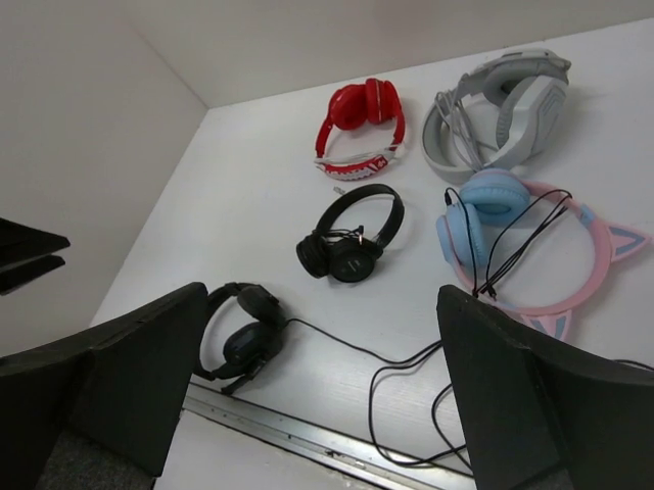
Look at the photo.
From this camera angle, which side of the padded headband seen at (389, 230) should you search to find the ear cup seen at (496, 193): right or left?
Right
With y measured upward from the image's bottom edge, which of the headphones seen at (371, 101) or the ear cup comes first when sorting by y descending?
The headphones
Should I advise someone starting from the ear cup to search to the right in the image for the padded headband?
No
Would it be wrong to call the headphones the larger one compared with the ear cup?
No
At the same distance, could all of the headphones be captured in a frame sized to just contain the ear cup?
No
